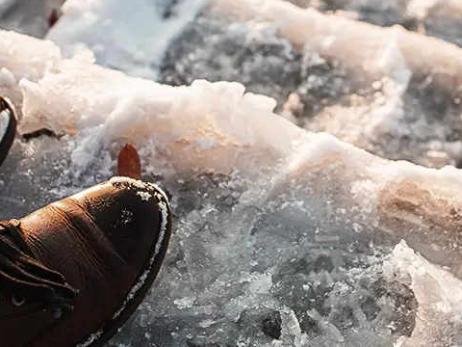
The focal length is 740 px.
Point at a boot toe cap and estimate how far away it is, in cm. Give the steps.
Location: (129, 218)
Edges: (94, 186), (160, 253)
Size in the image = sqrt((160 - 94)^2 + (253 - 186)^2) = 94 px
Physical size ≈ 6.7 cm
Depth = focal length * physical size / size in the image = 740 * 6.7 / 94 = 52.7 cm
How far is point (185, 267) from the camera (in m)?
0.553
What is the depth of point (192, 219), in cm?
58.5
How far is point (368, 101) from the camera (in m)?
0.766
